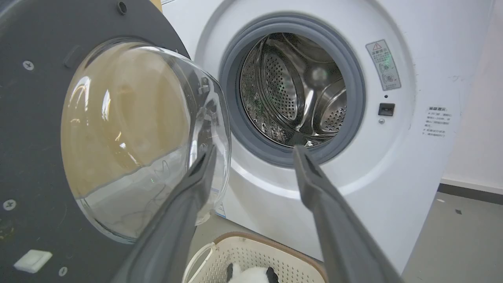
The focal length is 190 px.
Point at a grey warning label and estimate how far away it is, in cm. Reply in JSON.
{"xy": [379, 52], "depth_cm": 29.9}
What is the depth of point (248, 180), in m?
0.567
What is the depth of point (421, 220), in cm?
35.2
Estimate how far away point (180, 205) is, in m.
0.076
